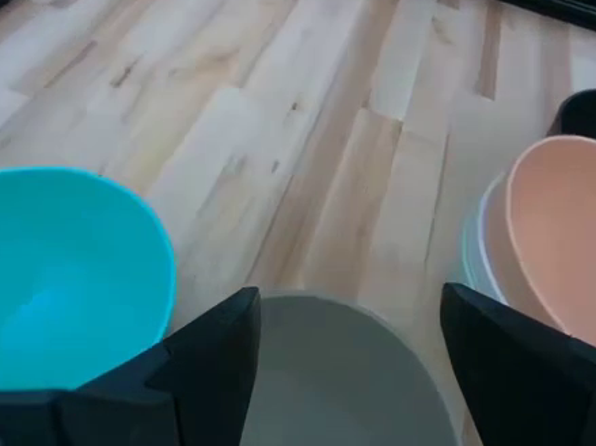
**Depth check: which is nearer the camera, the spot at column 553, row 258 or the spot at column 492, row 372? Reply in plain English.**
Going with the spot at column 492, row 372.

**What distance is there between the spot at column 334, row 42 and the spot at column 553, row 258? Reply in plain English.**
Somewhere around 31.7 cm.

**Could you check which is nearer to the camera, the spot at column 76, row 52 or the spot at column 196, row 366? Reply in plain English.**
The spot at column 196, row 366 is the nearer one.

**What's the spatial distance between the spot at column 448, row 46 and the spot at column 492, row 372? Reply in plain English.**
My estimate is 50.5 cm.

